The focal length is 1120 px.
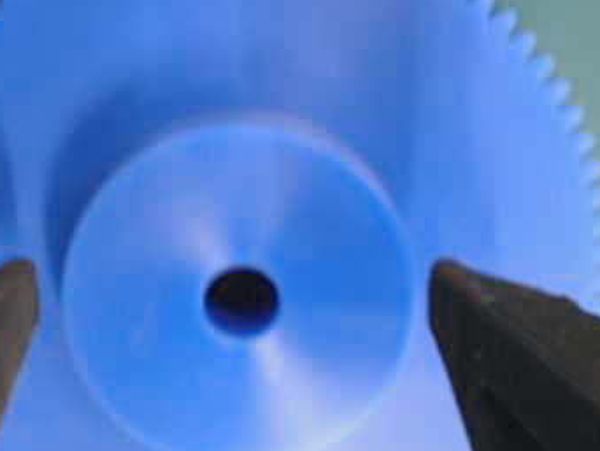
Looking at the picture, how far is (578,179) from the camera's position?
0.173 m

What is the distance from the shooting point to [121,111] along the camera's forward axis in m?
0.166

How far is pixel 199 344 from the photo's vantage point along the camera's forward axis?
16.6 cm

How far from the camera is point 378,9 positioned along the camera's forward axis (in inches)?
6.59

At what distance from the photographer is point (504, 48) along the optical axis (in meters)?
0.170

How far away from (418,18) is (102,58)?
0.156ft

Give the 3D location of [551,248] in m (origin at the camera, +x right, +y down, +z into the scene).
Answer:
(0.039, 0.004, 0.173)

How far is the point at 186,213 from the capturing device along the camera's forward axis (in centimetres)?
16.3

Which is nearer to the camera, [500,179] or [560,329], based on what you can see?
[560,329]

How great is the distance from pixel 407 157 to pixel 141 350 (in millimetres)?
49

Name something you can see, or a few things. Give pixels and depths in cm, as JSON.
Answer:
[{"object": "large gear", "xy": [248, 402], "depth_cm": 16.7}]

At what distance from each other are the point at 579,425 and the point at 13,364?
0.079 m

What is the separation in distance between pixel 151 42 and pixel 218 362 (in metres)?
0.049

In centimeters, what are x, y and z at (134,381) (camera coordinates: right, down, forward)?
(-2.5, 2.3, 16.6)

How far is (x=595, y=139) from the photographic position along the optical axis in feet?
0.599

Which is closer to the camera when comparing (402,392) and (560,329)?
(560,329)

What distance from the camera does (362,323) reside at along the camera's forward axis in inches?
6.60
